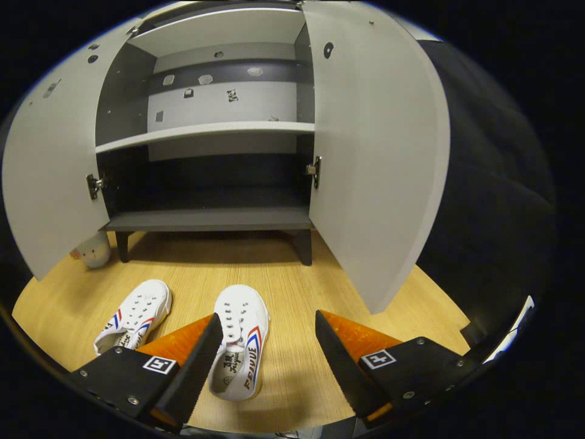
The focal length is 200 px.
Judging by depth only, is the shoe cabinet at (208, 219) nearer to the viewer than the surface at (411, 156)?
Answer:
no
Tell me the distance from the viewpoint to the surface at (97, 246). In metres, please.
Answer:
0.291 m
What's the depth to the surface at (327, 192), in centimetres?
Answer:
31.7 cm
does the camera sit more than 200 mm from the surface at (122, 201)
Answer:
yes
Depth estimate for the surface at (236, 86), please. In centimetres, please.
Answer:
48.5 cm
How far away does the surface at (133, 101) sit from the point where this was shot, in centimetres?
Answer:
32.3 cm
